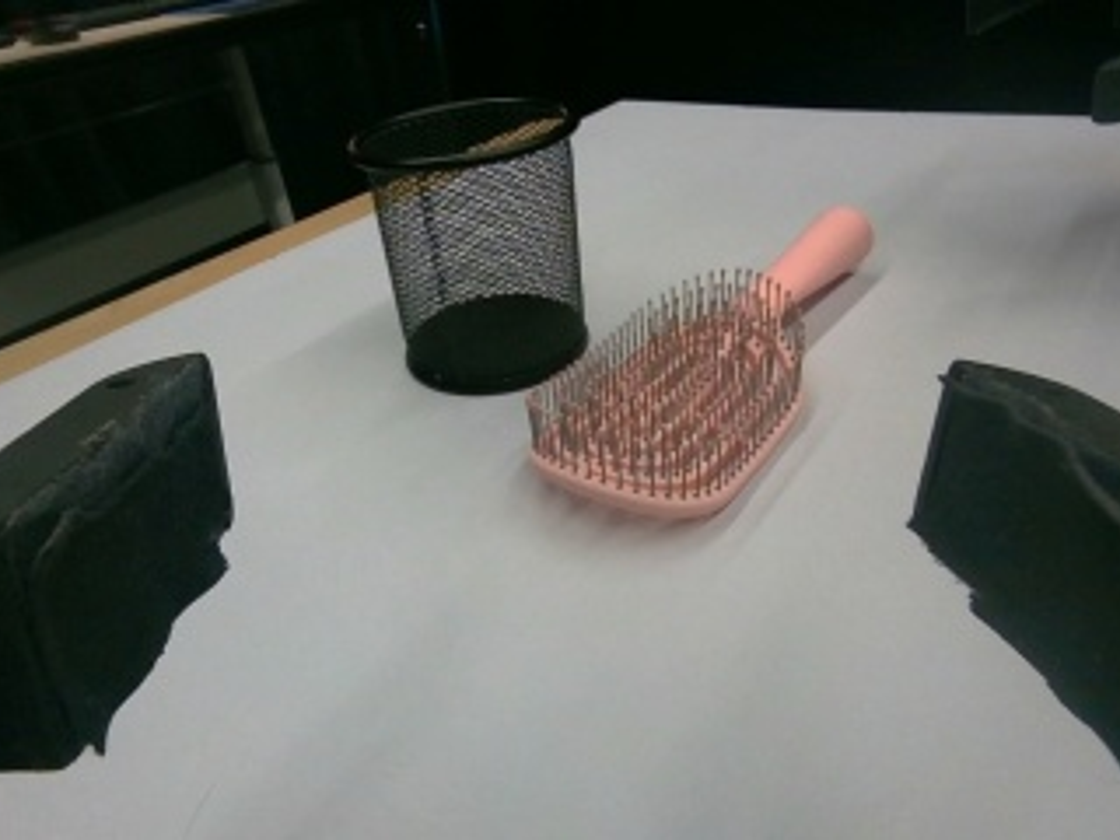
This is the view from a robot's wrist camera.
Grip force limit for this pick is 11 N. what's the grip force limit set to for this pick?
11 N

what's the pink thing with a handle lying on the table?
a hairbrush

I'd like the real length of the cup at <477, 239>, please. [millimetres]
127 millimetres

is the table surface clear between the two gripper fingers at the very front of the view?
Yes, the front part of the table between the fingers is clear.

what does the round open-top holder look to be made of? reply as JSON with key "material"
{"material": "metal mesh"}

